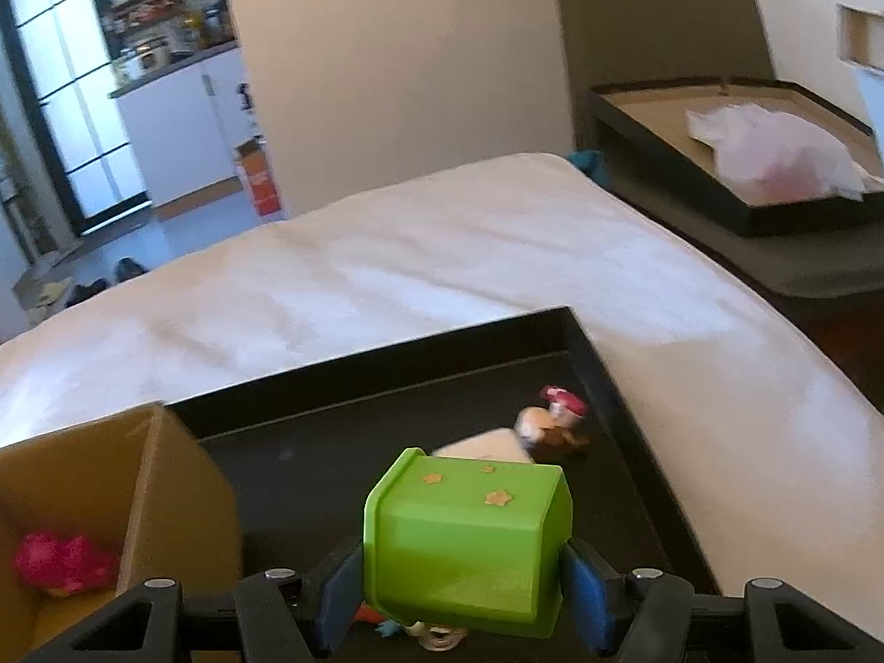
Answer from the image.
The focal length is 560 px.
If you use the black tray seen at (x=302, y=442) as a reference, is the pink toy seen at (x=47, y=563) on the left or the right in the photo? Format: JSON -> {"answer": "left"}
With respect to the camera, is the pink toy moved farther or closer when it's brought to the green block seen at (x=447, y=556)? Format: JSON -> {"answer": "closer"}
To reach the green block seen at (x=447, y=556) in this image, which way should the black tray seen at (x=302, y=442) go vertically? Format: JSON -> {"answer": "down"}
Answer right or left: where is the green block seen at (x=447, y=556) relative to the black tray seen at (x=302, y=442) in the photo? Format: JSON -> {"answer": "right"}
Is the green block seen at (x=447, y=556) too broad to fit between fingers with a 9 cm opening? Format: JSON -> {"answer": false}
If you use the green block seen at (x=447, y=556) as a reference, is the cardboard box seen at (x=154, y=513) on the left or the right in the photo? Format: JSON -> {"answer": "left"}
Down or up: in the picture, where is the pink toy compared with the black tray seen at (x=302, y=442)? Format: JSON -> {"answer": "down"}
